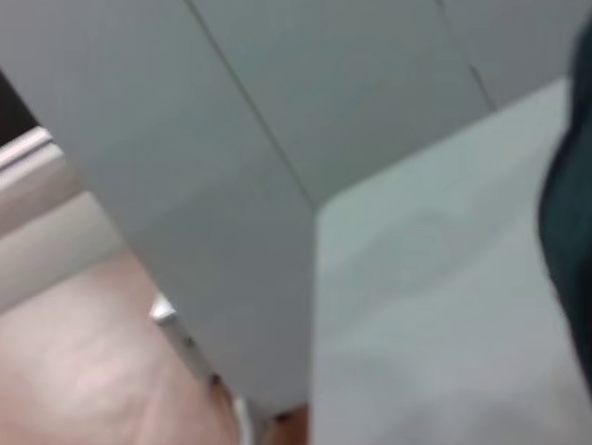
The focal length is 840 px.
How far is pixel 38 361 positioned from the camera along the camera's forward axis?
3.14 m

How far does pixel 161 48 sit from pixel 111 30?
0.08m

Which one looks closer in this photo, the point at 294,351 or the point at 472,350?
the point at 472,350

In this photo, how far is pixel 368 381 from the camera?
1.469 ft

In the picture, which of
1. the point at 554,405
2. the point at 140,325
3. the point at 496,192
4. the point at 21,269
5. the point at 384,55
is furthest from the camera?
the point at 21,269

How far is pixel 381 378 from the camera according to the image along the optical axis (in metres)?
0.44

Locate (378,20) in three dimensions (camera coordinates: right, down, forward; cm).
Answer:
(12.7, -31.2, 129.3)

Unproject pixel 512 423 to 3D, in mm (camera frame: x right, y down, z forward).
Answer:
(93, 86, 366)

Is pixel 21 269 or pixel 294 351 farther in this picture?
pixel 21 269

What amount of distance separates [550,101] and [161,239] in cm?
102.7

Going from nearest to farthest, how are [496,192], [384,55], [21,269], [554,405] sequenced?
[554,405]
[496,192]
[384,55]
[21,269]

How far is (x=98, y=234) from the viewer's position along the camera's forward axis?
3.68m

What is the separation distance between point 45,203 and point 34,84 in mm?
2423

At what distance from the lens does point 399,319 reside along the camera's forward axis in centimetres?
48.3

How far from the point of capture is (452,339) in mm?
440

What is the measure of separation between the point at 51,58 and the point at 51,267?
252.8cm

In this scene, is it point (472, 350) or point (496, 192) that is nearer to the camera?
point (472, 350)

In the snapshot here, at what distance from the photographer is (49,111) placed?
1435 mm

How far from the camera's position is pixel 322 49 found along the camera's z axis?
4.337 ft

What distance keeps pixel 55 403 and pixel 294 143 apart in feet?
5.57

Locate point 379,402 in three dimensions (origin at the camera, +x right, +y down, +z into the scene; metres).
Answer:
(0.042, 0.090, 0.427)

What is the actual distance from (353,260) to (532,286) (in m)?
0.16

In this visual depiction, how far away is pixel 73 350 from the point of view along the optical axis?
10.056 feet
